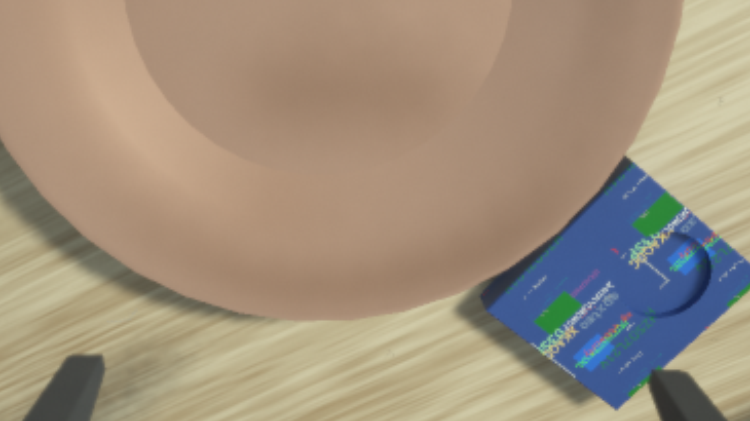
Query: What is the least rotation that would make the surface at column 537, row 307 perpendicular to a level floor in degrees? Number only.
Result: 90
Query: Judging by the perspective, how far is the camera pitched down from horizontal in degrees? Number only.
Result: 68
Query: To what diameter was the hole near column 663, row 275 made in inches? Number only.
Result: 1.4
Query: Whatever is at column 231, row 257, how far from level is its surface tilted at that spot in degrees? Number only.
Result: 27
